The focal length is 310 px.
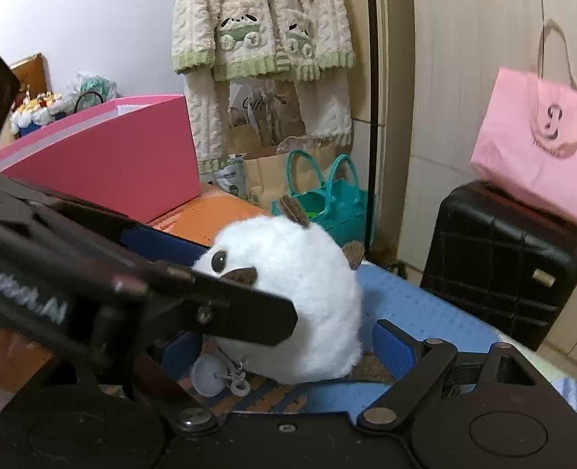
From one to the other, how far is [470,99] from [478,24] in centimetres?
20.2

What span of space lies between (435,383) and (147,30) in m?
1.544

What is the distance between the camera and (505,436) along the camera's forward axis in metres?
0.040

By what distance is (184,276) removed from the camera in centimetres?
7.8

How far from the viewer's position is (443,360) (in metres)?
0.080

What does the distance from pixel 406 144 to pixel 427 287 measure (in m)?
0.597

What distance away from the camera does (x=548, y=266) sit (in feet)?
1.409

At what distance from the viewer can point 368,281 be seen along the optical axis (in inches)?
8.11

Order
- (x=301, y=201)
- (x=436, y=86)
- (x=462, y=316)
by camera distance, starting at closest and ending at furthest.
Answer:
(x=462, y=316), (x=436, y=86), (x=301, y=201)

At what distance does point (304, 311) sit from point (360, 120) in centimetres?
107.7

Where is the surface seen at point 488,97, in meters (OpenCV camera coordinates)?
(0.476, -0.336, 0.587)

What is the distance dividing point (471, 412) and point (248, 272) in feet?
0.301

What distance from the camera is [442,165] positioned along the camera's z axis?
0.771 m

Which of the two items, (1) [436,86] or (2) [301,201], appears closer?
(1) [436,86]

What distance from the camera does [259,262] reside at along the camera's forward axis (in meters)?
0.123

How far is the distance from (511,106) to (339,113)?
25.51 inches

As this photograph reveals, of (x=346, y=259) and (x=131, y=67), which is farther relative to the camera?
(x=131, y=67)

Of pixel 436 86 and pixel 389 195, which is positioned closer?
pixel 436 86

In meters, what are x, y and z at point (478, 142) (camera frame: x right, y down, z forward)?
(0.395, -0.199, 0.550)

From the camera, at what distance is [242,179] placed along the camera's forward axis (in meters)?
1.150

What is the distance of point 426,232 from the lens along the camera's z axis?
2.943ft

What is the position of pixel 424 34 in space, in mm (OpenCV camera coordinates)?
(349, -525, 637)

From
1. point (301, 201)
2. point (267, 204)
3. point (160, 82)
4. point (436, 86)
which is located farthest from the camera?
point (160, 82)
